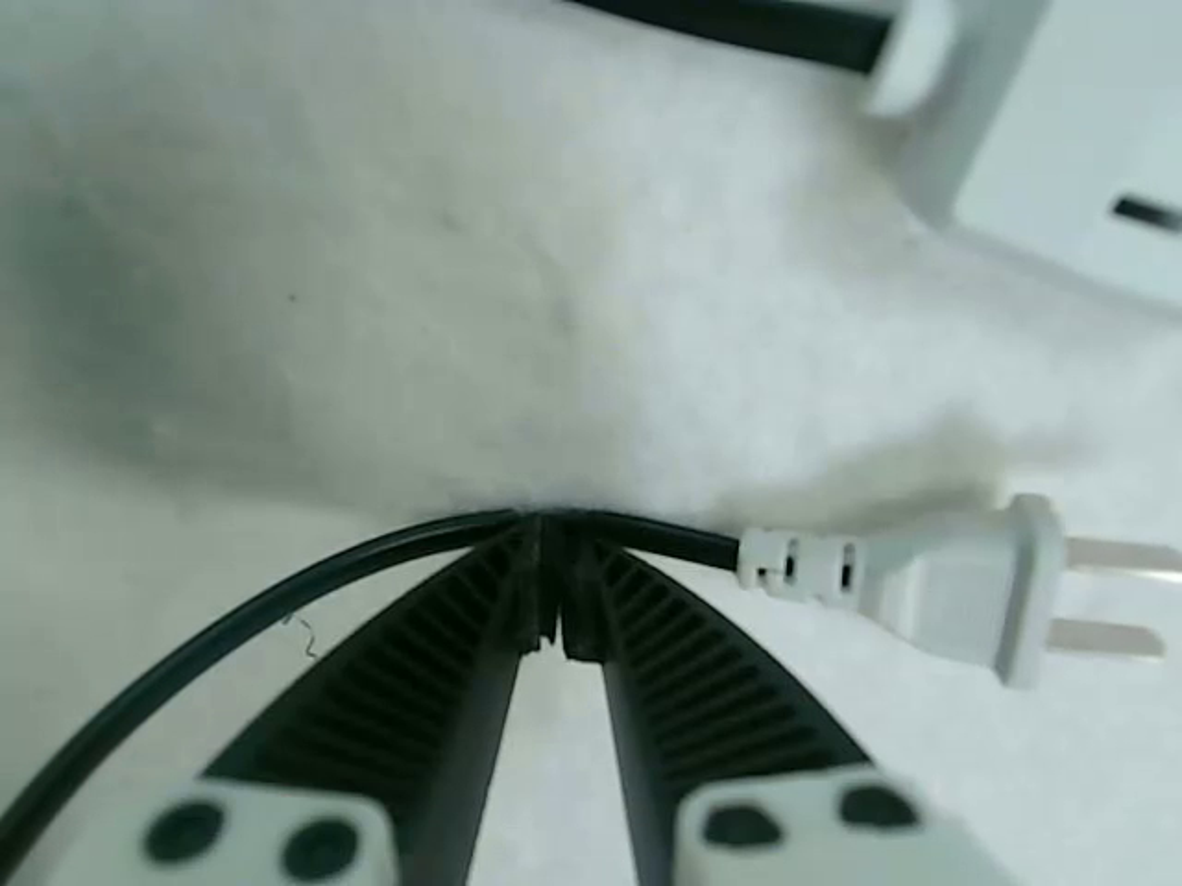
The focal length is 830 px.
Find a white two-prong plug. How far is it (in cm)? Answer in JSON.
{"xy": [963, 582], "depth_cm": 12.9}
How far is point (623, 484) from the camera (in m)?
0.145
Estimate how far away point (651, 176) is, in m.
0.118
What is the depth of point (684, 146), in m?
0.116
